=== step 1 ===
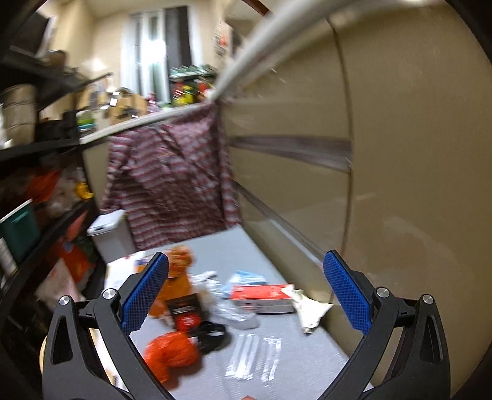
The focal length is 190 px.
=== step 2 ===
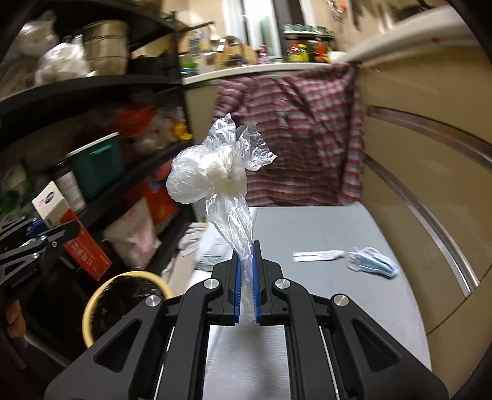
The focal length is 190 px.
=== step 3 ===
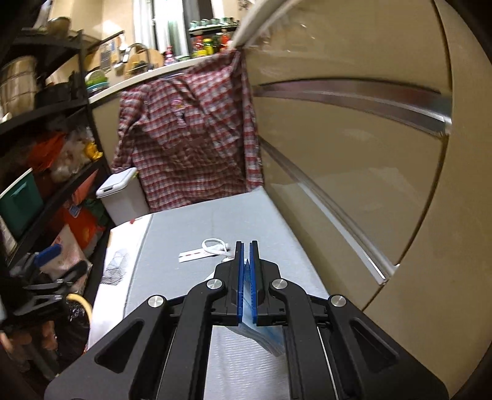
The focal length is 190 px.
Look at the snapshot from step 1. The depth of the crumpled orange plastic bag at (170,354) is 22 cm.
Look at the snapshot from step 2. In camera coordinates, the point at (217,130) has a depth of 17 cm.
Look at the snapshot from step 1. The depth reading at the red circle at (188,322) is 31 cm.
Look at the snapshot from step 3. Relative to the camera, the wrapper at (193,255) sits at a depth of 40 cm.
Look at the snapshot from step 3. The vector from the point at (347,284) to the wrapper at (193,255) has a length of 32 cm.
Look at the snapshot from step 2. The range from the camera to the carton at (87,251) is 15 cm.
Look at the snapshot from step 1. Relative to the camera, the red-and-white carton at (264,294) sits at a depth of 35 cm.
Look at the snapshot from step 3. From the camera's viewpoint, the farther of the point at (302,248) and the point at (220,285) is the point at (302,248).
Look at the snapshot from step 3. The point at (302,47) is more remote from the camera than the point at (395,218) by 6 cm.
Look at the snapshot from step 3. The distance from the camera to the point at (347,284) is 25 cm.
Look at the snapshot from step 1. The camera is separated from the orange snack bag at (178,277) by 33 cm.
